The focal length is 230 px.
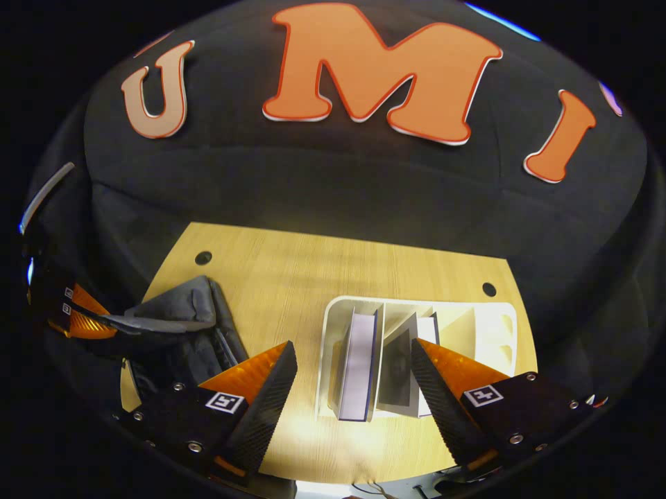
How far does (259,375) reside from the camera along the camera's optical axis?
0.321 ft

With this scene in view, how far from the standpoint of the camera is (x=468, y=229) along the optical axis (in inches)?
19.88

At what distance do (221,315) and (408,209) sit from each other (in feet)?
1.671

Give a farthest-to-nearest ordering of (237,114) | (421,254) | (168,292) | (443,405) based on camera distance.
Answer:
1. (421,254)
2. (168,292)
3. (237,114)
4. (443,405)

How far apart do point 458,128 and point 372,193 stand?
24.4cm

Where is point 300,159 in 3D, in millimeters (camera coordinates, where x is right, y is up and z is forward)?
(-68, 205, 410)

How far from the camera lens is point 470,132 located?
11.09 inches

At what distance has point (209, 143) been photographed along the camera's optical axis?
14.71 inches

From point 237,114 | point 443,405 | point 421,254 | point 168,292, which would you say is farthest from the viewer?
point 421,254

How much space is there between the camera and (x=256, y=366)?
0.106 m

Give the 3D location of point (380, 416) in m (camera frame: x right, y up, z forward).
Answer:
(0.087, -0.373, 0.308)

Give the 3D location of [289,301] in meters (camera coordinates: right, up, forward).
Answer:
(-0.103, -0.137, 0.500)

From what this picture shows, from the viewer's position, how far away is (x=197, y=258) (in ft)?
1.864

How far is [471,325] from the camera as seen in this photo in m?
0.299

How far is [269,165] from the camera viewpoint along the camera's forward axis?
0.429 m

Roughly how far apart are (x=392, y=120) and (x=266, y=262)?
0.486 meters

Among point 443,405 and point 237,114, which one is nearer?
point 443,405

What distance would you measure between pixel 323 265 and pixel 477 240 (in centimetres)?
44.6

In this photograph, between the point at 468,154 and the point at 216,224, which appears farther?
the point at 216,224

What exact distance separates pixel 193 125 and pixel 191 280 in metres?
0.407

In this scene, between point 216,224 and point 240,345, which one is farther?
point 216,224

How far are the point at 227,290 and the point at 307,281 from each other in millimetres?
208

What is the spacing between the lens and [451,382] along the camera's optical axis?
0.079m
